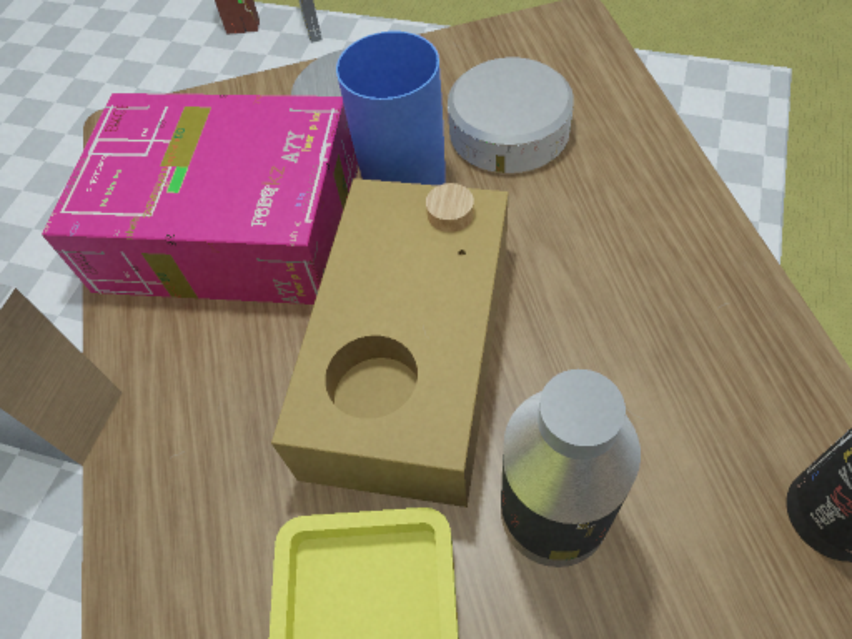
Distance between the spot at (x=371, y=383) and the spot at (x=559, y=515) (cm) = 13.4
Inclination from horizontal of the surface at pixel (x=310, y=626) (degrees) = 0
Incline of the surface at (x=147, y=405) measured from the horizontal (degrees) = 0
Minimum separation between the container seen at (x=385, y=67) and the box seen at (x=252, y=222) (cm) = 0.7
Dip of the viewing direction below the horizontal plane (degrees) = 58
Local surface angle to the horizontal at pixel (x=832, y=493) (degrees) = 90
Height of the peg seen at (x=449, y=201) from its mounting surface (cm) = 1.1
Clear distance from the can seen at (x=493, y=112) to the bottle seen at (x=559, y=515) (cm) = 20.3
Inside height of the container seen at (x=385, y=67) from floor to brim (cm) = 9.6
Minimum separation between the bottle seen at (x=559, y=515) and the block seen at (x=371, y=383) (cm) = 1.7
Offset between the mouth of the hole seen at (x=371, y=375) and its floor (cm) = 2.4
